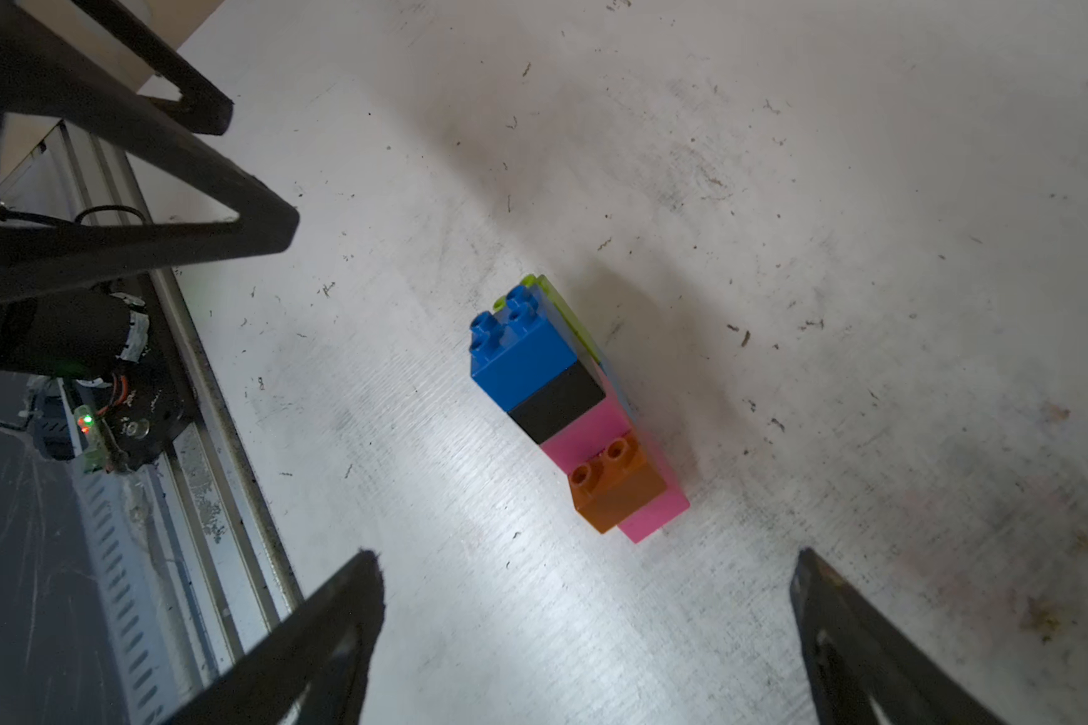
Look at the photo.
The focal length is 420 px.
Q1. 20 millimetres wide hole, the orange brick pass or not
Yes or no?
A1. No.

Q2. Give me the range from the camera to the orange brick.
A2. About 153 millimetres.

